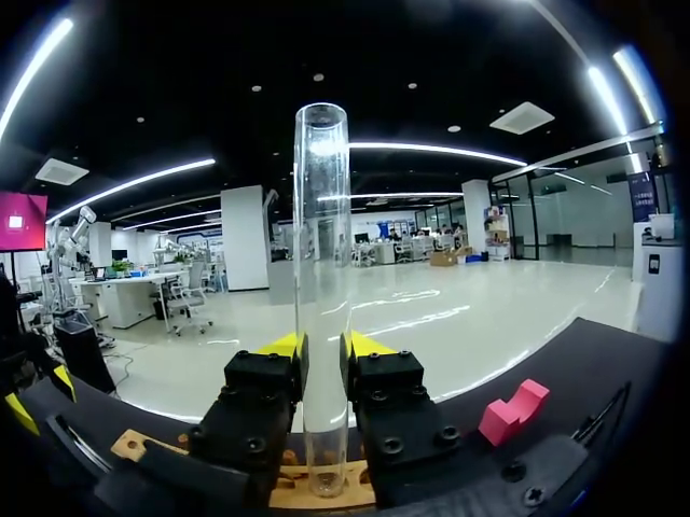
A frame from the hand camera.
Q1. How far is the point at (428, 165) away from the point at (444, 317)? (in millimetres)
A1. ~3606 mm

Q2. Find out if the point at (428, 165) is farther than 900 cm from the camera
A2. no

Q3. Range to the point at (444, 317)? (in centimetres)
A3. ~240.7 cm

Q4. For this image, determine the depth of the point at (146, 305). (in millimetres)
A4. ~2705 mm

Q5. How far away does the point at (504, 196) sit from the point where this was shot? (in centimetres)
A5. ~466.3 cm

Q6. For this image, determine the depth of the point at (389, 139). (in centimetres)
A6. ~351.0 cm

